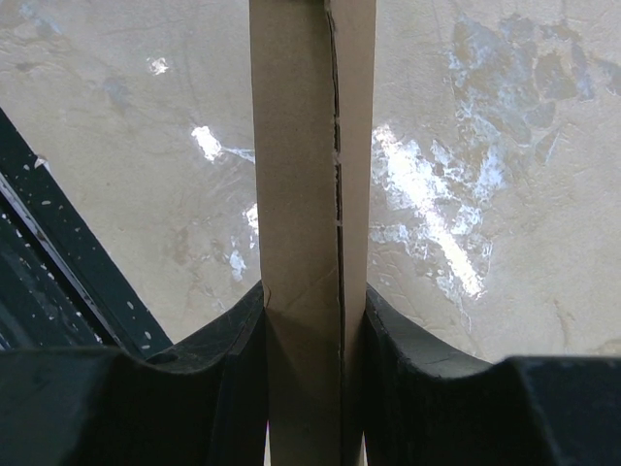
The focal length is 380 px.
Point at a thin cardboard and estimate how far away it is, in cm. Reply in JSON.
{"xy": [311, 48], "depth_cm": 9.2}
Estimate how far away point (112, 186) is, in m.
0.248
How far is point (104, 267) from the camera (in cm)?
26.0
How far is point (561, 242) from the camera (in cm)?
23.9
